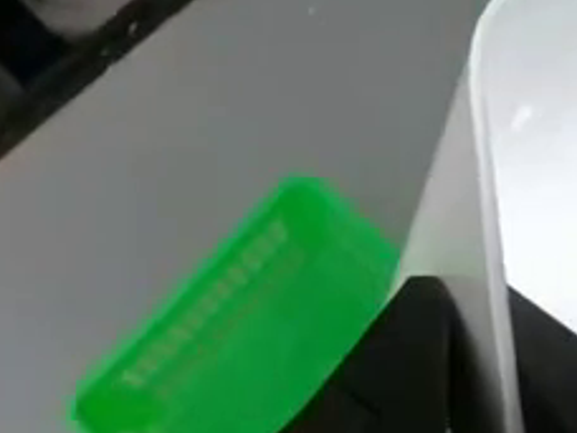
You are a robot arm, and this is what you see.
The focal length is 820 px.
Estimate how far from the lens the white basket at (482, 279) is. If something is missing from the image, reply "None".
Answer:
about 3.5 inches
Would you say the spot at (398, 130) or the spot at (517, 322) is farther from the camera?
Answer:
the spot at (398, 130)
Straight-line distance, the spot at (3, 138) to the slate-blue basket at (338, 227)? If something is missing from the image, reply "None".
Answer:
None
